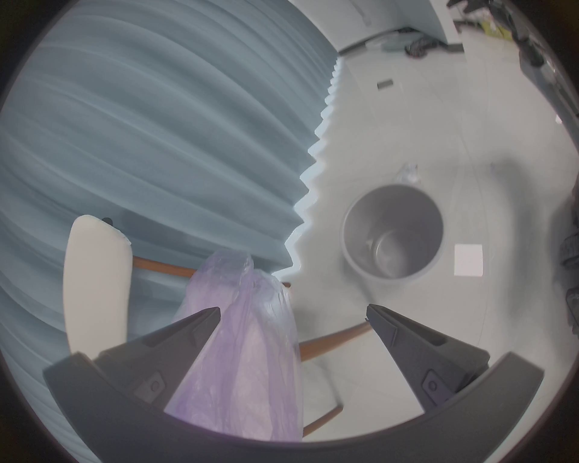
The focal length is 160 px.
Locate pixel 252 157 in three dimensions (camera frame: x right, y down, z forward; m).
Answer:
(-0.147, -0.296, 0.572)

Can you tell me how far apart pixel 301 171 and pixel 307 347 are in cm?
83.2

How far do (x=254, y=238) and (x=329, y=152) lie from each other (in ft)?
2.146

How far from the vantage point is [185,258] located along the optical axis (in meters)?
0.477

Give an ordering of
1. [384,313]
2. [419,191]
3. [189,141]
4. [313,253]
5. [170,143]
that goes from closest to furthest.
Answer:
[384,313], [419,191], [170,143], [189,141], [313,253]

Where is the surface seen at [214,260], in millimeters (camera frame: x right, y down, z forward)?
(-130, 50, 255)

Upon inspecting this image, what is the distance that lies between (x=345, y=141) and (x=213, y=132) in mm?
680

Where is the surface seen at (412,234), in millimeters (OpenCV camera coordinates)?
(401, 8, 429)

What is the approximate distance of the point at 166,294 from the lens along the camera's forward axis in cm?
44.1

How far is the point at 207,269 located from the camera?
0.256 m

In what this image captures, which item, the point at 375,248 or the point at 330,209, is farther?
the point at 330,209

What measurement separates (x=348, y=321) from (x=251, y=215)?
0.534m

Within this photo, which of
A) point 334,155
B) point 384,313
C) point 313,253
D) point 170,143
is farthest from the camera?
point 334,155

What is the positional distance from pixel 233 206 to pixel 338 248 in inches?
17.33

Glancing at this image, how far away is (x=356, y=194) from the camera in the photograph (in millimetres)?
632

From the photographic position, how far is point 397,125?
57.1 cm

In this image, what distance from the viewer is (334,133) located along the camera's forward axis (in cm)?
85.8

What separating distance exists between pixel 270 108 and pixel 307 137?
28.4cm

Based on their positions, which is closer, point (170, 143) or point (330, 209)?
point (170, 143)

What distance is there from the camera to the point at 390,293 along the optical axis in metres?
0.422

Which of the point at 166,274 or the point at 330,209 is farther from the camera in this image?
the point at 330,209

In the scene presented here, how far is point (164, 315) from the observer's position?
0.398 metres

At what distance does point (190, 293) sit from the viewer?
10.19 inches
